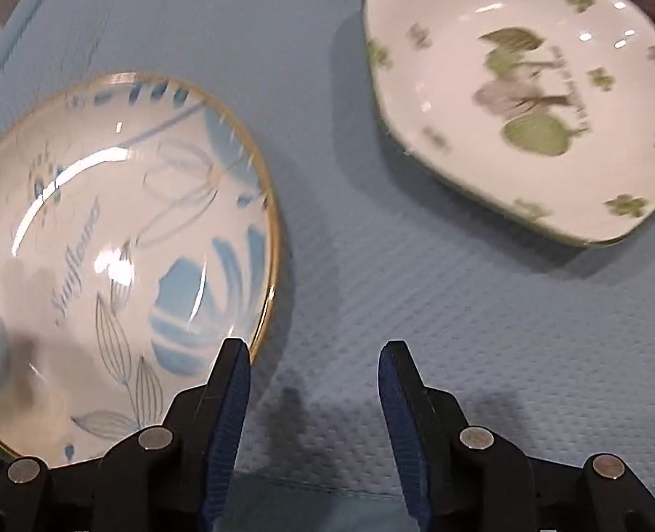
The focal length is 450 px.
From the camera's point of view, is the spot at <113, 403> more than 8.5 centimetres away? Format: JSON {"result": true}
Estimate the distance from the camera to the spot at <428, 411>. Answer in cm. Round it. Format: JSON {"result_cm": 9}
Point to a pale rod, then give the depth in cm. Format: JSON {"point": null, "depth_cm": null}
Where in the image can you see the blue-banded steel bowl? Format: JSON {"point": null}
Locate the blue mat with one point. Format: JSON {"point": [340, 277]}
